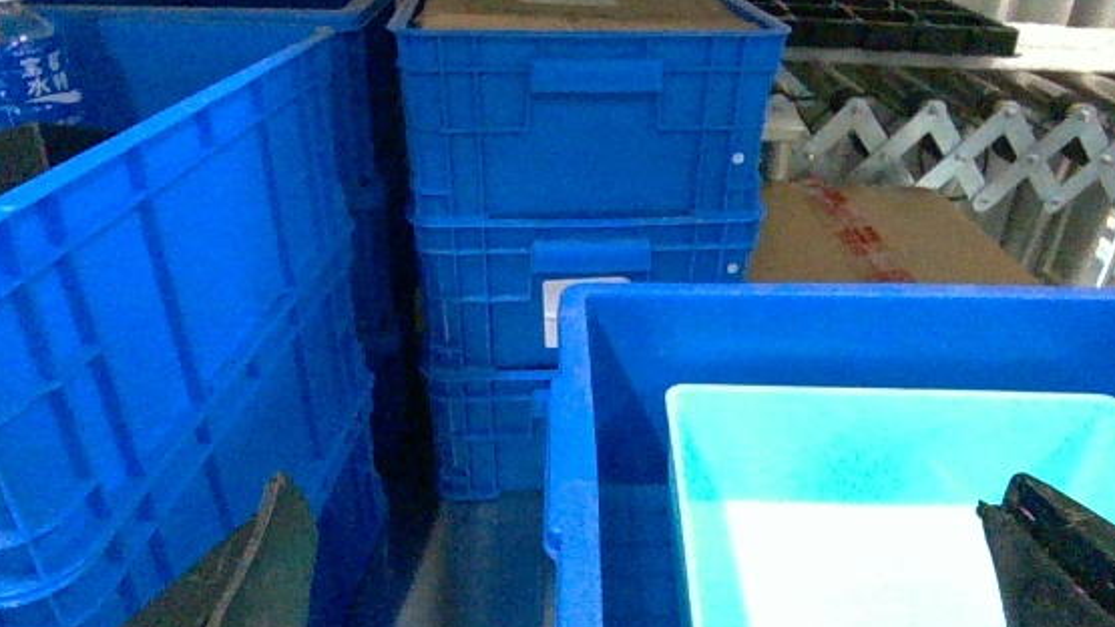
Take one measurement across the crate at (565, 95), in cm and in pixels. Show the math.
Real size ≈ 29.3 cm
Edges: (404, 95), (766, 95)
Size in the image = 766 - 404 = 362 px
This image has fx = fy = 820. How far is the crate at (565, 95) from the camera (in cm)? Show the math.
Distance from the camera = focal length * real size / size in the image = 820 * 29.3 / 362 = 66.4 cm
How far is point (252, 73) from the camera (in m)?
0.492
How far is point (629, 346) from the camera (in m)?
0.567
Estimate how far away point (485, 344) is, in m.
0.755
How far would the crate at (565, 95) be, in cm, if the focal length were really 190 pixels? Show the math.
Distance from the camera = focal length * real size / size in the image = 190 * 29.3 / 362 = 15.4 cm
